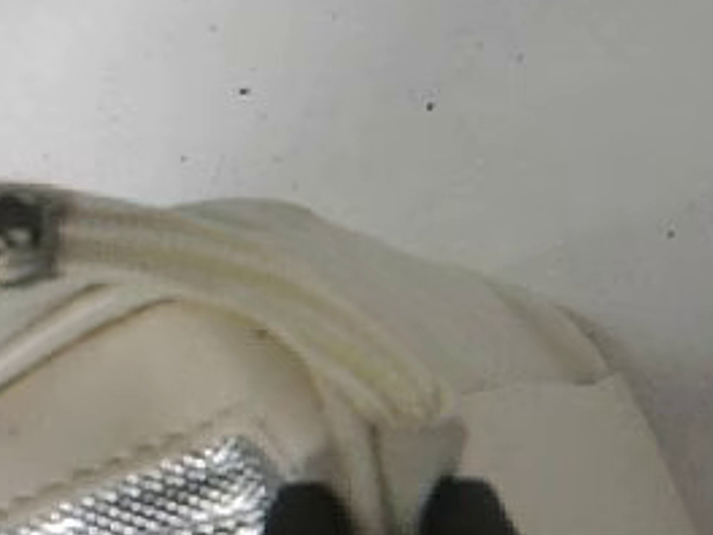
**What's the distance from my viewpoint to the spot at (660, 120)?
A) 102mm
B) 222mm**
B

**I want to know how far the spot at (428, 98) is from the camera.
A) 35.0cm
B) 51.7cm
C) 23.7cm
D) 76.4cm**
C

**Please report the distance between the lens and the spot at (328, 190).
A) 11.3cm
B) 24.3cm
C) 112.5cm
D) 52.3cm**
B

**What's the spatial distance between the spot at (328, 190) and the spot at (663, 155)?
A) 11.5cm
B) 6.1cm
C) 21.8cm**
B

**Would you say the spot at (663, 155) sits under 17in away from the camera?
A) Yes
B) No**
A

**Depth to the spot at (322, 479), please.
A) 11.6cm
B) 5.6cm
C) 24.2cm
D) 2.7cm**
A

